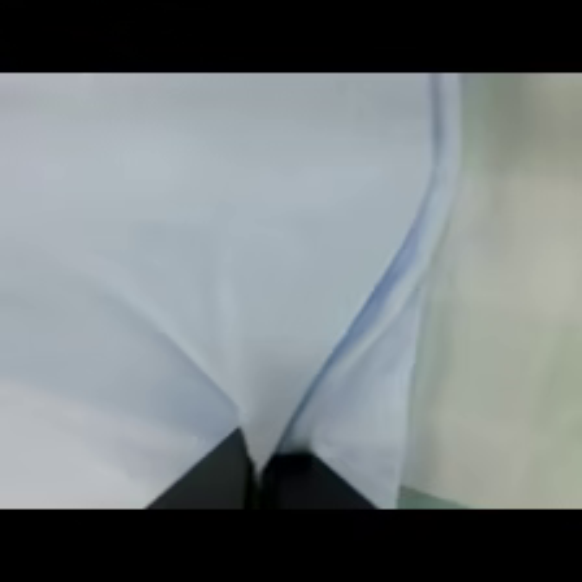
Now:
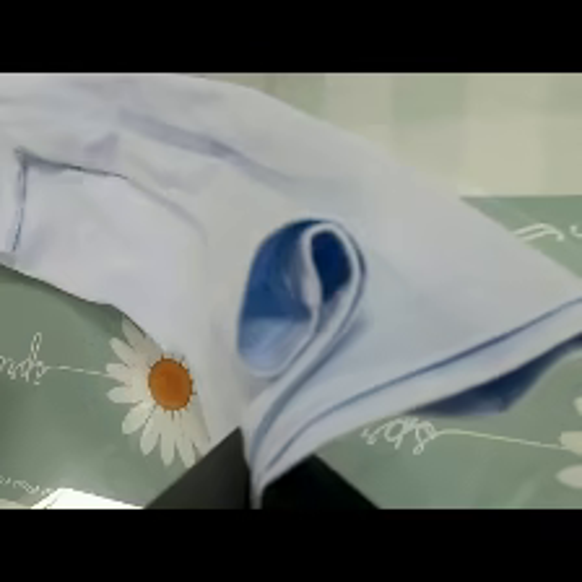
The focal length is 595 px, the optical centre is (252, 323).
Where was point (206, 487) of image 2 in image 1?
on the gripper
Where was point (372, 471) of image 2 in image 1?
out of view
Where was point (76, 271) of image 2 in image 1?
out of view
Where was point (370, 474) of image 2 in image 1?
out of view
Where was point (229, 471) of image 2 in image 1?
on the gripper
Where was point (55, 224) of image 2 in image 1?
out of view
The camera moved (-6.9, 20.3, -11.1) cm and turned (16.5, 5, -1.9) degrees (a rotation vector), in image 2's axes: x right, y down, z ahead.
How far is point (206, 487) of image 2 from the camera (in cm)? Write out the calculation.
Same point in image 1: it moves with the camera, so can't triangulate
Depth by eye ~ 14.2 cm
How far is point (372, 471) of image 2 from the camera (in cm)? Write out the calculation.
Same point in image 1: out of view, so can't triangulate
Depth by eye ~ 37.4 cm
